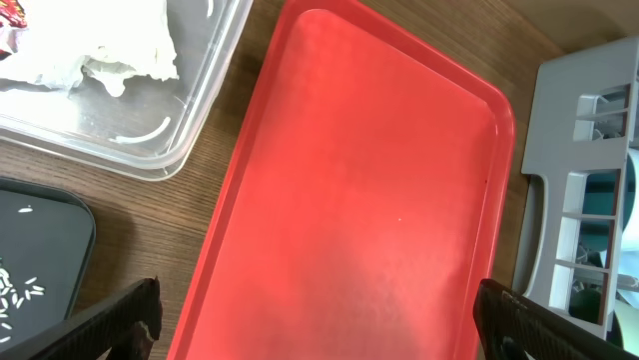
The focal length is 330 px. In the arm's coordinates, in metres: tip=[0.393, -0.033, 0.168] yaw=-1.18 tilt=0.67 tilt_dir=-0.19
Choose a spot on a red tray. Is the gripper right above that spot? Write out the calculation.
Red tray: at (344, 263)
Going straight down, the gripper lands at: (229, 239)
Error right in the image ≈ 0.104 m
Error up in the image ≈ -0.025 m
Image right, in the arm's axes = (cos(yaw), sin(yaw)) = (cos(-1.18), sin(-1.18)) = (0.381, -0.925)
Image up, in the arm's axes = (-sin(yaw), cos(yaw)) = (0.925, 0.381)
Move = error right * image right + error up * image up = 0.104 * (0.381, -0.925) + (-0.025) * (0.925, 0.381) = (0.016, -0.106) m
Target = tip + move = (0.393, -0.033) + (0.016, -0.106) = (0.409, -0.139) m
Length of the move = sqrt(0.016^2 + (-0.106)^2) = 0.107 m
Lined up (within 0.02 m)? 0.107 >= 0.02, so no
